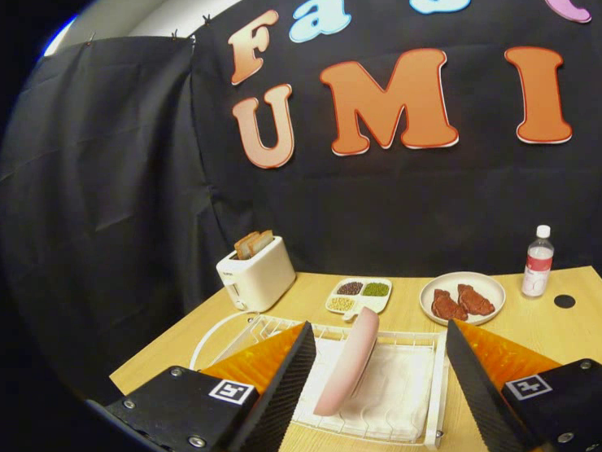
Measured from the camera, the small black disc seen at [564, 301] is 33cm away.
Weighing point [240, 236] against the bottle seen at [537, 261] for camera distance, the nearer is the bottle seen at [537, 261].
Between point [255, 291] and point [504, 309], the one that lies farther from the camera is point [255, 291].
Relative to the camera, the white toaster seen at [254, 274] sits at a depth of 62cm.
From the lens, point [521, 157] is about 44cm away.
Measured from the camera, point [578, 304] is 30cm away.
